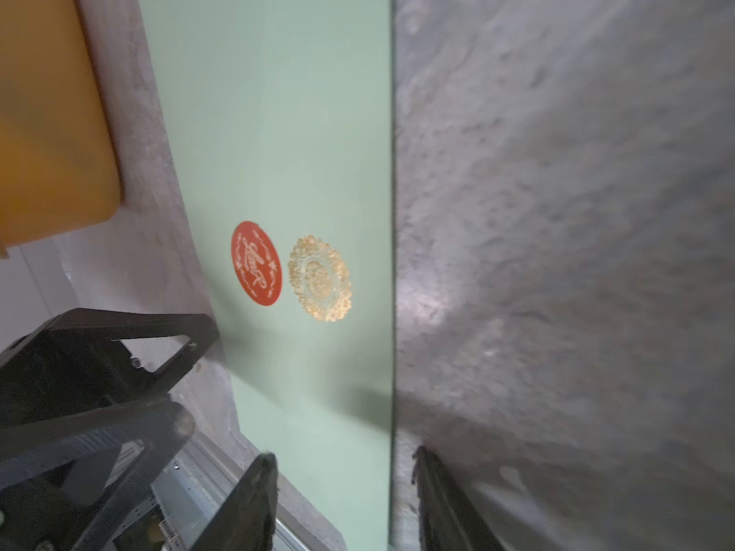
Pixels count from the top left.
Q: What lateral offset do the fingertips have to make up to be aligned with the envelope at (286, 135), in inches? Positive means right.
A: -0.7
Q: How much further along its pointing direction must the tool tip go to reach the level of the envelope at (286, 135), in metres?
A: 0.031
